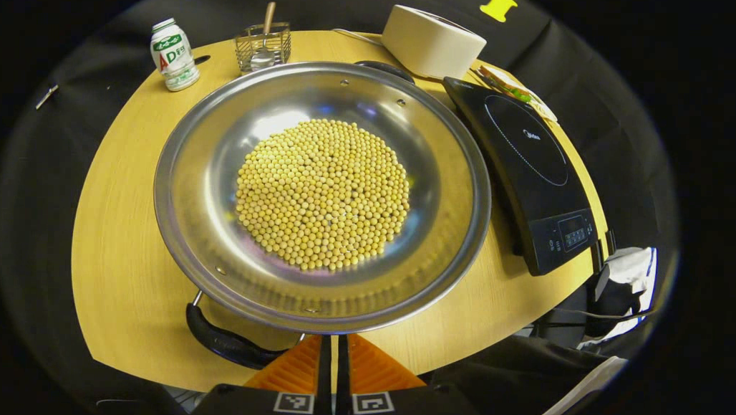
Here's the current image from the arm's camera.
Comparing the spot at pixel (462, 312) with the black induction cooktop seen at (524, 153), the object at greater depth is the black induction cooktop seen at (524, 153).
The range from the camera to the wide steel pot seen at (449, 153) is 21 cm.
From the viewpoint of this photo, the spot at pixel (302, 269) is 17 cm away.
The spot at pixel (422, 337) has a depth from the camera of 19 cm.
